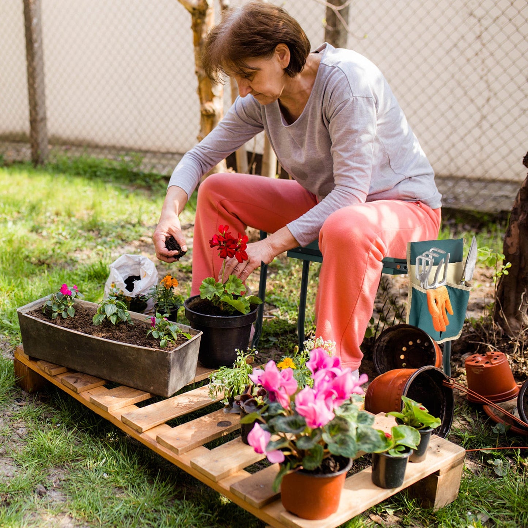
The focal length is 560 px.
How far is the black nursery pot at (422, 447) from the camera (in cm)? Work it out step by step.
Opposite edges: (428, 428), (415, 462)
Real size ≈ 10.5 cm
Size in pixels = √((428 − 415)² + (462 − 428)²) = 36 px
Depth = focal length × real size / size in pixels = 560 × 10.5 / 36 = 163.3 cm
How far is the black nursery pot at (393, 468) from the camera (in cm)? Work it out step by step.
Opposite edges: (385, 452), (385, 488)
Real size ≈ 9.4 cm
Size in pixels = 488 − 452 = 36 px
Depth = focal length × real size / size in pixels = 560 × 9.4 / 36 = 146.2 cm
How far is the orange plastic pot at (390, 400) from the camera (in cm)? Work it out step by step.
Opposite edges: (364, 401), (454, 401)
Real size ≈ 29.9 cm
Size in pixels = 454 − 364 = 90 px
Depth = focal length × real size / size in pixels = 560 × 29.9 / 90 = 186.0 cm
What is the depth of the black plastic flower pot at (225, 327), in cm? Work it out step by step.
Opposite edges: (184, 311), (257, 311)
Real size ≈ 27.1 cm
Size in pixels = 257 − 184 = 73 px
Depth = focal length × real size / size in pixels = 560 × 27.1 / 73 = 207.9 cm
